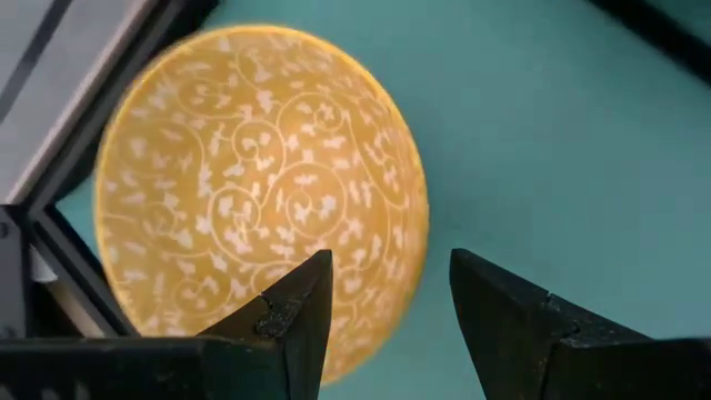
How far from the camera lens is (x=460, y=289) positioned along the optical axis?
9.7 centimetres

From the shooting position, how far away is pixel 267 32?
0.112m

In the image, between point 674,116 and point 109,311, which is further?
point 109,311

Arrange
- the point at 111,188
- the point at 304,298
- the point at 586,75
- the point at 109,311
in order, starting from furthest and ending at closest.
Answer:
the point at 109,311
the point at 586,75
the point at 111,188
the point at 304,298

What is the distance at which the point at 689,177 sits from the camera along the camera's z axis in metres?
0.143

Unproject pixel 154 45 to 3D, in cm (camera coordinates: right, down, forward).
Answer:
(-10.2, -7.9, 17.8)

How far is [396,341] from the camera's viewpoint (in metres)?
0.174

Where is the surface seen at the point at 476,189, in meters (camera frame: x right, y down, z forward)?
(0.053, -0.006, 0.163)

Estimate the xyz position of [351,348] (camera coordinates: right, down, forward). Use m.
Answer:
(-0.002, 0.044, 0.109)

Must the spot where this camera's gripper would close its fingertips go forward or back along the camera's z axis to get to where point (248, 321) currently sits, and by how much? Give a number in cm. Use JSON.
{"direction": "back", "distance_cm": 4.6}

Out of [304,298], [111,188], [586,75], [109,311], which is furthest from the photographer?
[109,311]

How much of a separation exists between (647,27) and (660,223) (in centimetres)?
7.9

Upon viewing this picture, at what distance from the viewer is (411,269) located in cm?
10.5

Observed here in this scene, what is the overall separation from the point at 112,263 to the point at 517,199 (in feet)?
0.533

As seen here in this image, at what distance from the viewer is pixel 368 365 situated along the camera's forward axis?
0.583 ft

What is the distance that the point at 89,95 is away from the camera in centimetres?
19.2

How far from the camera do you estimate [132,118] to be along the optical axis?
127 mm

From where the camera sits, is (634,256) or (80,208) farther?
(80,208)

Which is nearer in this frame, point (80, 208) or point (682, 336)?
point (682, 336)

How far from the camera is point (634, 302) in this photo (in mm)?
149

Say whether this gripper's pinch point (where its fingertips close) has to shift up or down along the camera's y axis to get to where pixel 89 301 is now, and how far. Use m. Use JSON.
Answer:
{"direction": "down", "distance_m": 0.038}

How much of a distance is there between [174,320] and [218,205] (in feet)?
0.161

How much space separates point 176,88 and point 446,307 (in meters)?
0.145

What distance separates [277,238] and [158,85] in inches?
2.88

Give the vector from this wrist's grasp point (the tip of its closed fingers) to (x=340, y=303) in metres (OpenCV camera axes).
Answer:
(-0.017, 0.017, 0.021)

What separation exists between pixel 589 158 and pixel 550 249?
42 mm

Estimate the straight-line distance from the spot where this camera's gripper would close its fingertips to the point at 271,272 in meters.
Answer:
0.066
